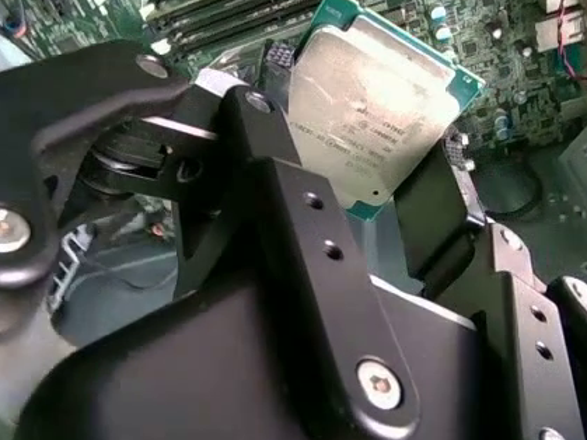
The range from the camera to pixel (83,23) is 0.331 m.
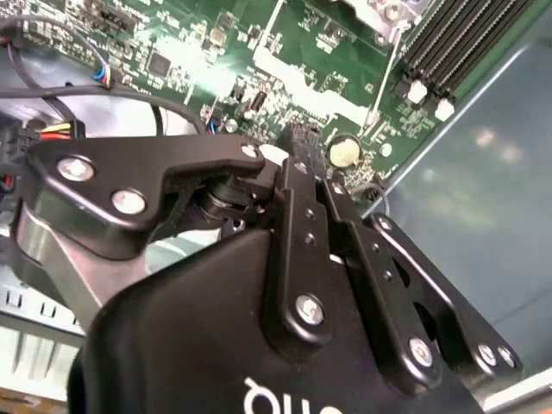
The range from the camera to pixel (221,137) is 0.115 m.
